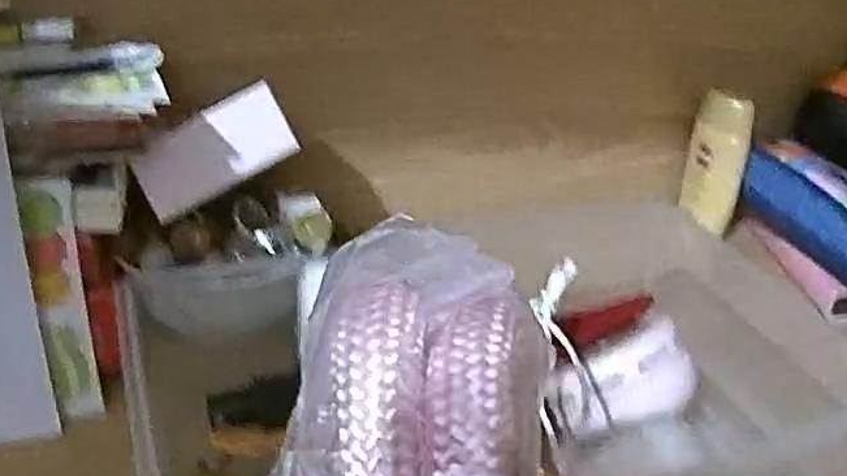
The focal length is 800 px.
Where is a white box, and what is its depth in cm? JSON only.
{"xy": [224, 138], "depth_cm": 33.7}
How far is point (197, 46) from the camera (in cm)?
37.8
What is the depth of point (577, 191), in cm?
51.0
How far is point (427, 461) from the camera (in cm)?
9.4
